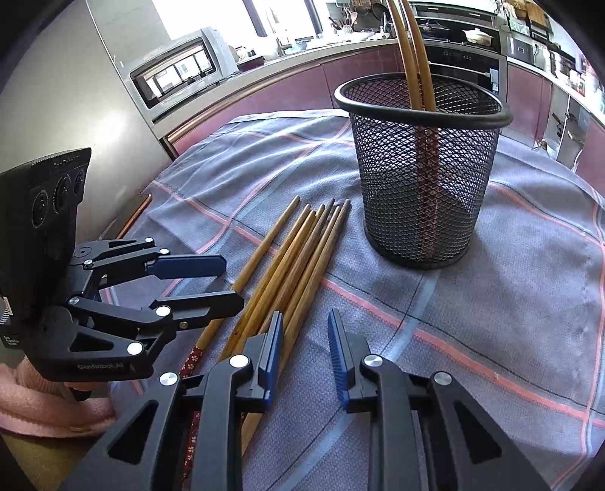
What depth does the camera see the surface at (468, 243) at? 12.5 centimetres.
Compute the norm of the vector from the surface at (184, 399) to the surface at (297, 296). 9.2 centimetres.
Let me know the depth of the surface at (361, 360). 7.8 centimetres.
From the camera, how far is the surface at (371, 160)? 9.9 centimetres.
Give me the direct distance from the surface at (361, 360) to the surface at (390, 288). 6.3 centimetres.
Find the distance between the surface at (293, 442) and the surface at (468, 243). 15.9 centimetres.
The surface at (390, 288) or the surface at (293, 442), farther from camera? The surface at (390, 288).
what depth is the surface at (184, 399) at 6.1 centimetres.
